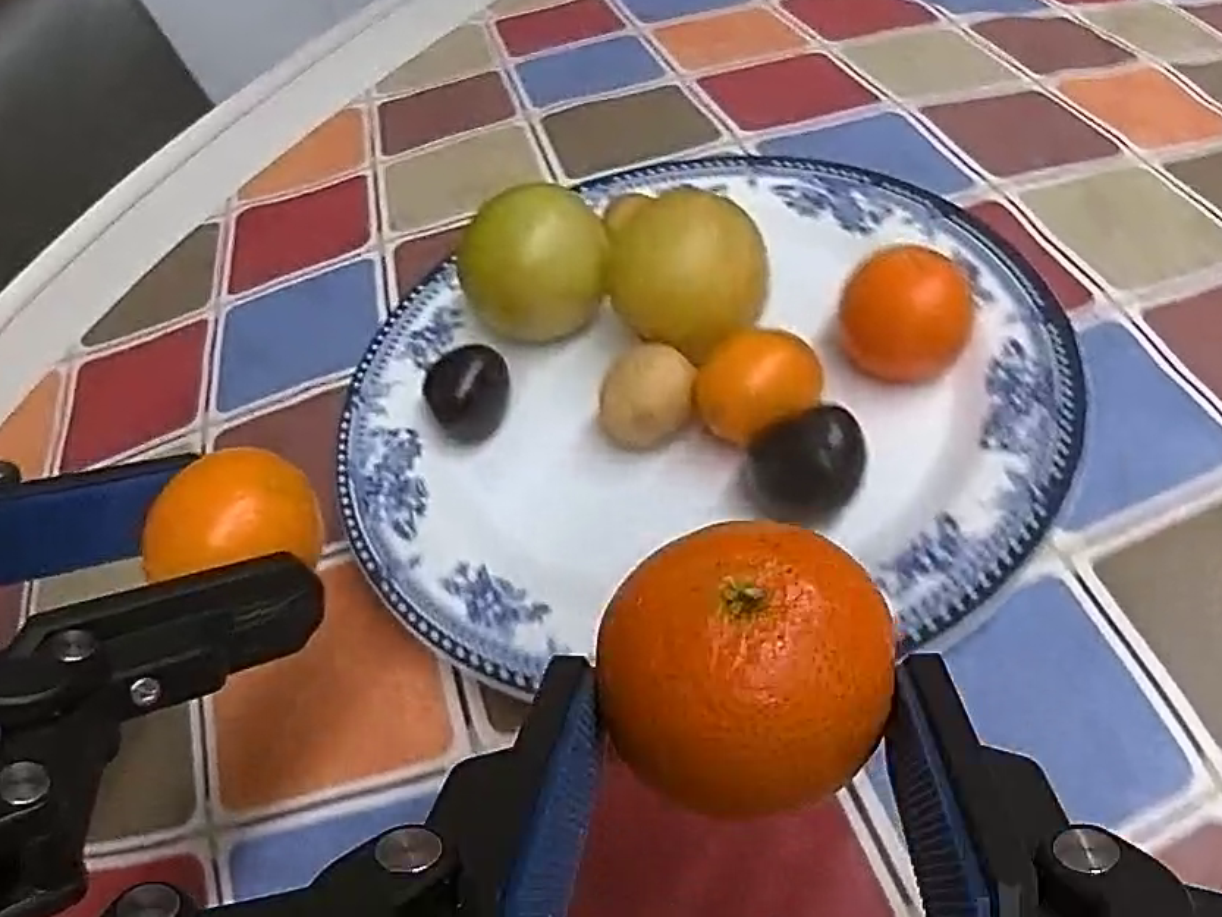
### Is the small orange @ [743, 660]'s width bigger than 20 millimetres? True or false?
True

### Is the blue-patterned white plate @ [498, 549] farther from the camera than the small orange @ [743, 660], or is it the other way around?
blue-patterned white plate

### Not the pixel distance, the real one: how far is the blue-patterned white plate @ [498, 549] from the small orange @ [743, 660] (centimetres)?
14.2

